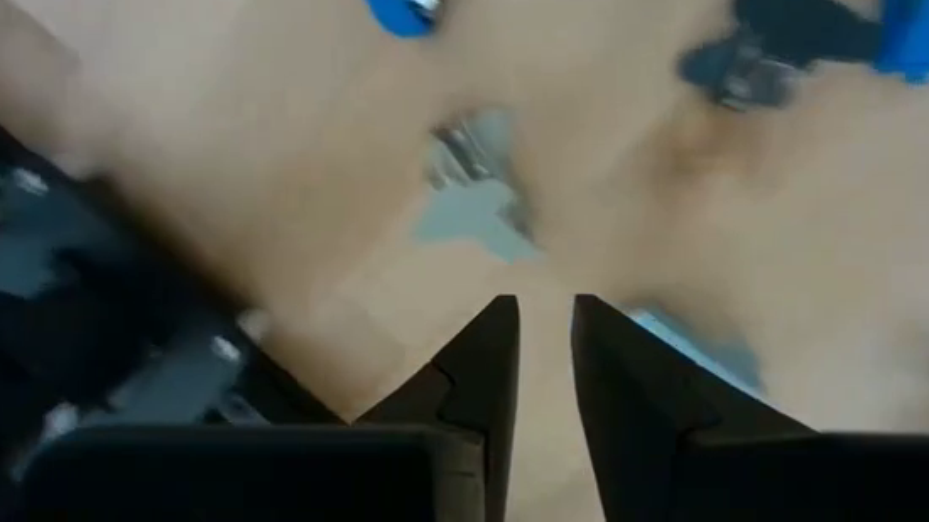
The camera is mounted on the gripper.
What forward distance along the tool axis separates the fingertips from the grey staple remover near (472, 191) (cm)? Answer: 10.0 centimetres
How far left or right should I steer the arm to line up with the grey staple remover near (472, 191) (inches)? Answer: 0.7 inches to the left
